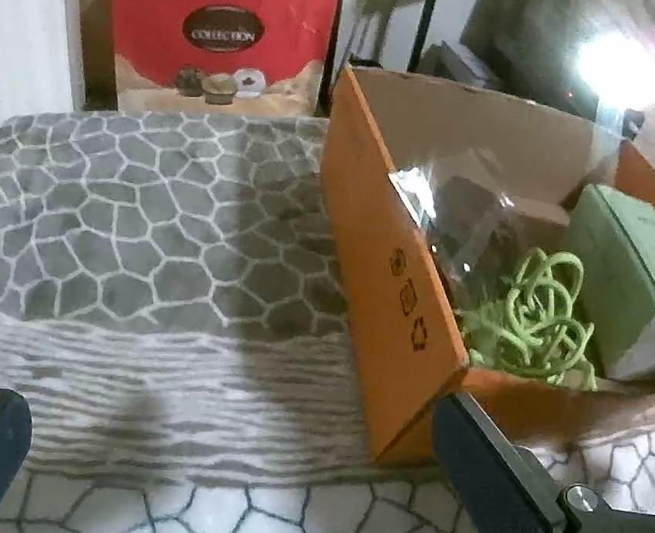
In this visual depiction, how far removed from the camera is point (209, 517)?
0.189m

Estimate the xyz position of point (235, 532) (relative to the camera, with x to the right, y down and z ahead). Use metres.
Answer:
(-0.036, 0.118, 0.188)

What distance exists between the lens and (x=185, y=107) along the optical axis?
71.3cm

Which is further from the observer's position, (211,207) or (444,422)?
(211,207)

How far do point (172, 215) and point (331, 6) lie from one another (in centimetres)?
48.9

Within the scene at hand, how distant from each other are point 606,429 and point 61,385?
0.311 meters

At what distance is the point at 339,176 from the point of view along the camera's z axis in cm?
31.6

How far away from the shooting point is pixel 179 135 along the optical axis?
37.5 cm

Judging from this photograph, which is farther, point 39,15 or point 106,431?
point 39,15

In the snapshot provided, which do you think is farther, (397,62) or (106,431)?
(397,62)

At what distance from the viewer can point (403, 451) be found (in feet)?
0.700

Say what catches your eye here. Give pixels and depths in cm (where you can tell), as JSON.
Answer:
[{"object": "pale green box", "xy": [642, 282], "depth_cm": 26.7}, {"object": "grey-and-white patterned cloth", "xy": [126, 255], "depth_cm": 28.1}, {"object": "tangled green cord", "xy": [534, 317]}, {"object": "orange cardboard box", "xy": [390, 255], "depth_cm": 22.2}]

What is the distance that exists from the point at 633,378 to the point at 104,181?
0.419 metres

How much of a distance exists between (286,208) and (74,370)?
185mm

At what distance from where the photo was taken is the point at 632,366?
11.18 inches

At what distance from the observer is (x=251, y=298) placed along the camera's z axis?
281mm

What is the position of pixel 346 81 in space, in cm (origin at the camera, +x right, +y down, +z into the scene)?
(1.6, -12.1, 30.3)

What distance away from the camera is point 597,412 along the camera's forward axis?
0.669 feet
